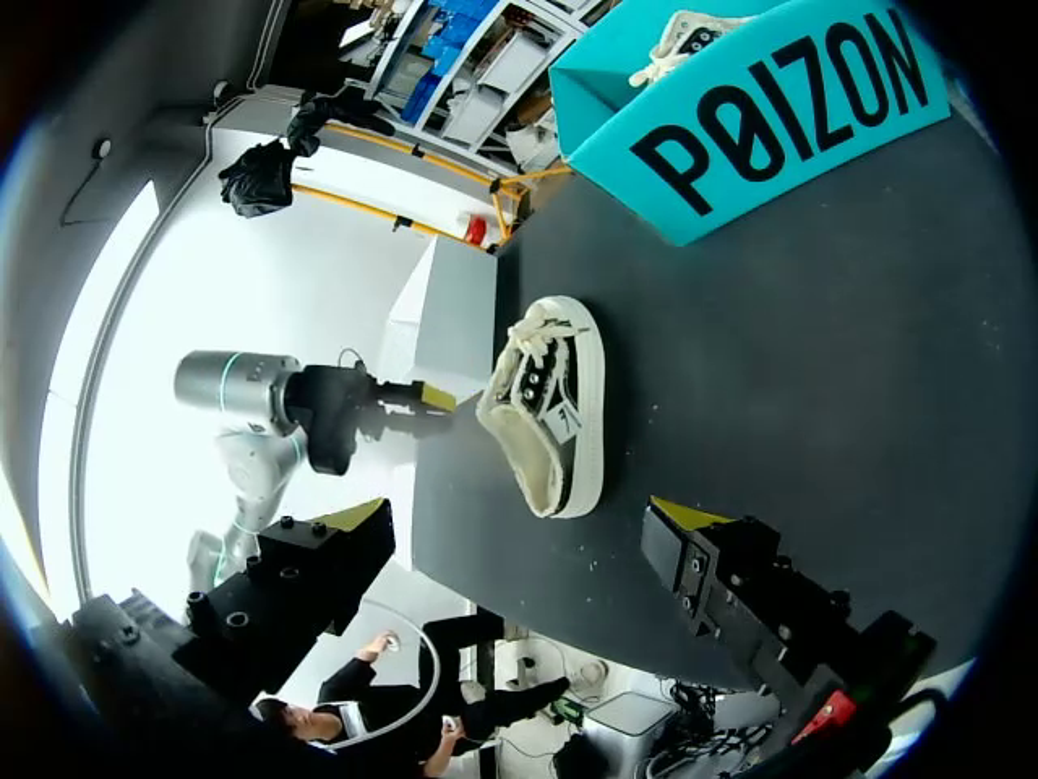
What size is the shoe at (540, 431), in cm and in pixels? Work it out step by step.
Actual span: about 23.2 cm
Opposite edges: (540, 299), (540, 515)
Span in the image = 515 - 299 = 216 px
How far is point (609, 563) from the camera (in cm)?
29.5
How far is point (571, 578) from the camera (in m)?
0.329
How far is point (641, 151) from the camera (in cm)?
20.3
